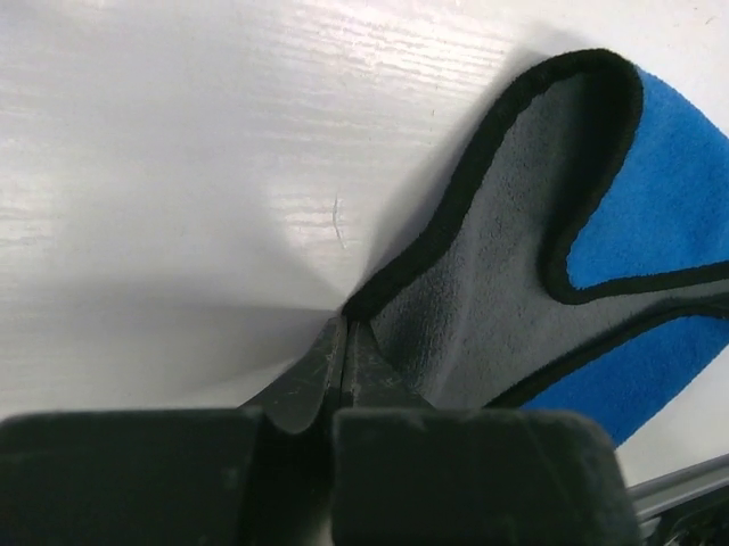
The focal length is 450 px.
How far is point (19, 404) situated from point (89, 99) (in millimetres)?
82

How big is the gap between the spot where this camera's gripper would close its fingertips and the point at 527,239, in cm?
7.3

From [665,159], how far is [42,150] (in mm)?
202

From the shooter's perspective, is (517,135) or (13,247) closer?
(13,247)

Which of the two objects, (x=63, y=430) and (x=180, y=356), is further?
(x=180, y=356)

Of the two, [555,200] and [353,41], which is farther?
[555,200]

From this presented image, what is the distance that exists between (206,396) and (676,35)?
0.666 feet

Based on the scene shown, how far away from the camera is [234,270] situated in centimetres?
12.6

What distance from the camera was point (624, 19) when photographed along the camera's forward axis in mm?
145

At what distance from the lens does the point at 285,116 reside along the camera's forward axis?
0.114 m

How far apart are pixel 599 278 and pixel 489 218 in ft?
0.227

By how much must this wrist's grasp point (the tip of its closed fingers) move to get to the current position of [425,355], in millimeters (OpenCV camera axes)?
(27, 12, 13)

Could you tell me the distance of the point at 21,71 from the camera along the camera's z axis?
3.53 inches

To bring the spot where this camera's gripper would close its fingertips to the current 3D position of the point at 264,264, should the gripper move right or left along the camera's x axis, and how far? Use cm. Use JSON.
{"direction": "left", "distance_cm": 2.4}

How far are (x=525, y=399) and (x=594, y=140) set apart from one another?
0.370 feet

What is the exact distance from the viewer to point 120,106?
9.9 centimetres

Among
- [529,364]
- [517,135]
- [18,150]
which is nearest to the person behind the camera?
[18,150]

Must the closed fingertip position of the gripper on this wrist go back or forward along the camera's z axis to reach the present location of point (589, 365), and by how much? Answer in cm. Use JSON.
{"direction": "forward", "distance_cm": 6.2}

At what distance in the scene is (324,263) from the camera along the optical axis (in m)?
0.137

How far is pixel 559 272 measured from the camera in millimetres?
172

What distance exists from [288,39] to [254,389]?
0.104 meters

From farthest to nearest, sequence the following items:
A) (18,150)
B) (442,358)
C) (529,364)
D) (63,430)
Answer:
1. (529,364)
2. (442,358)
3. (18,150)
4. (63,430)

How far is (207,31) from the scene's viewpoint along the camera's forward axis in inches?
3.92

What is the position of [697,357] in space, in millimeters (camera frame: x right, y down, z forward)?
(188, 45, 251)

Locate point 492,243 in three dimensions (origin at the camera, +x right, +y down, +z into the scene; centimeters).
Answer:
(4.4, -1.2, 15.6)

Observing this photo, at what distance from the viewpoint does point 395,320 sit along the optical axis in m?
0.152

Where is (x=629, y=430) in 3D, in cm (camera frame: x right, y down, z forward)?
(14.7, 8.5, 24.8)
